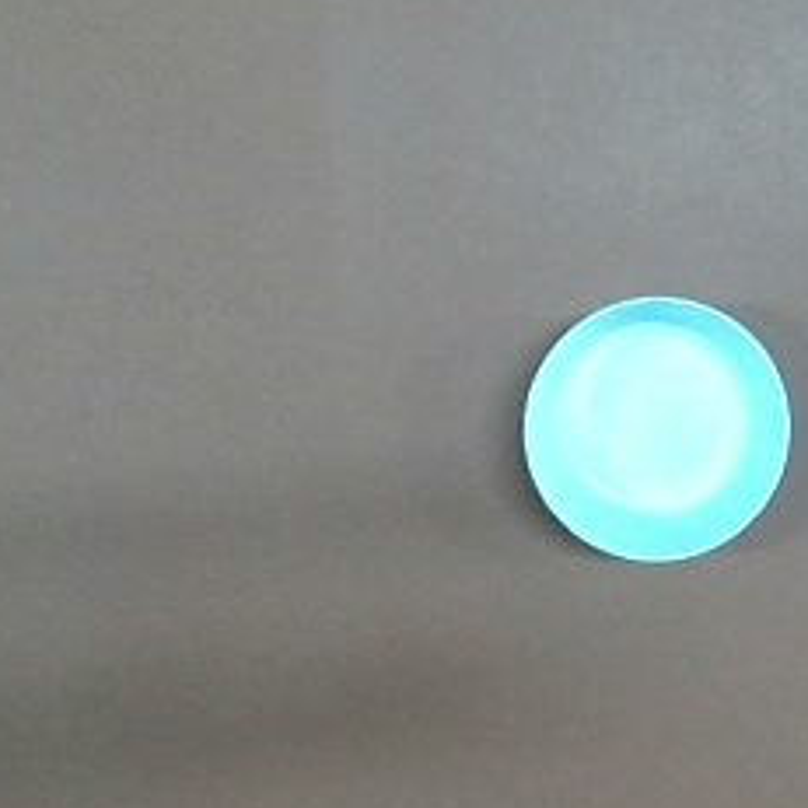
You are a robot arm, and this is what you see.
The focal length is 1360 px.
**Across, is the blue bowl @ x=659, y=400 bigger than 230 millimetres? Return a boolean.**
false

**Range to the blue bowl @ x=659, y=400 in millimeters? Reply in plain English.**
That's 633 millimetres.

